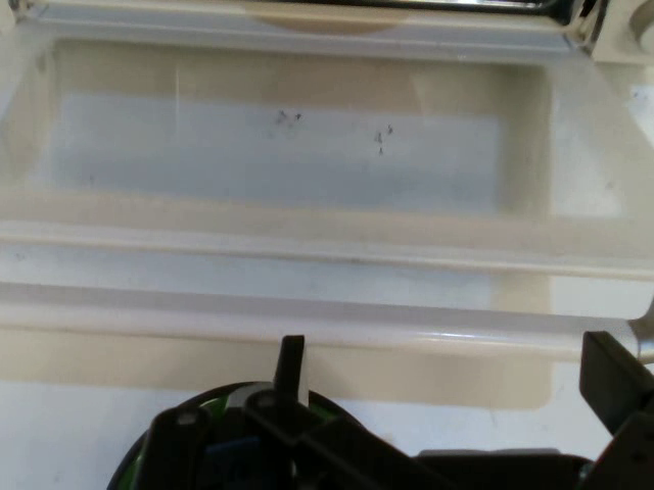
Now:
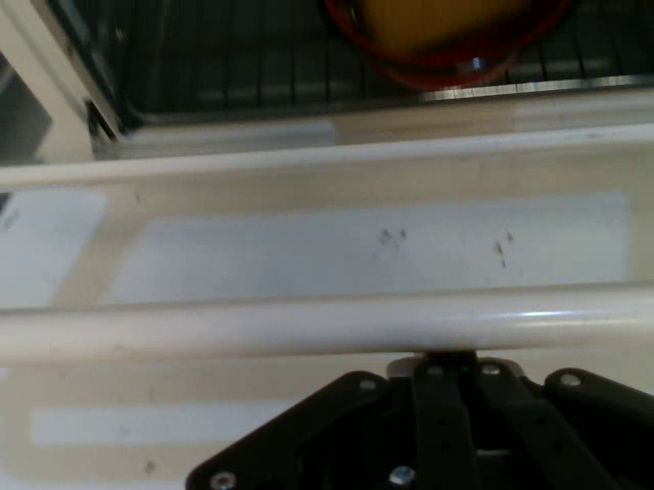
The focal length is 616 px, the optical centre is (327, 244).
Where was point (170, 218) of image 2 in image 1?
[83, 85]
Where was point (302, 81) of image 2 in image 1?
out of view
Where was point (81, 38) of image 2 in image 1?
out of view
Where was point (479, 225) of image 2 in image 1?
[366, 116]
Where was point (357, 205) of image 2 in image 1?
[260, 89]
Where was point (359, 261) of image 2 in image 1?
[256, 139]
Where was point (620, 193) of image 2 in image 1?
[488, 99]
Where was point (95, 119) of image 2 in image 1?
out of view
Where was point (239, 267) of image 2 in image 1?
[146, 135]
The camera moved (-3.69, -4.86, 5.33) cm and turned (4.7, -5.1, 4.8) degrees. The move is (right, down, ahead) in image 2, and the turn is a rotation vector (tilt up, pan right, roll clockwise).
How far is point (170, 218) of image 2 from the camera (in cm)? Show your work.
In image 1: (83, 85)
Lens distortion: small
With the camera's turn undone = (83, 85) rotated by (-4.7, 5.1, -4.8) degrees = (138, 160)
Disparity in y = 160 − 218 = -58 px
Pixels from centre = 160 − 244 = -84 px
Depth = (focal length × move down − pixels from centre × move ahead) / disparity = (616 × (-4.86) − (-84) × 5.33) / (-58) = (-2993.76 − (-447.72)) / (-58) = -2546.04 / (-58) = 43.9 cm
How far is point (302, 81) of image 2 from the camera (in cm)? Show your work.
In image 1: out of view, so can't triangulate
Depth by eye ≈ 41.2 cm
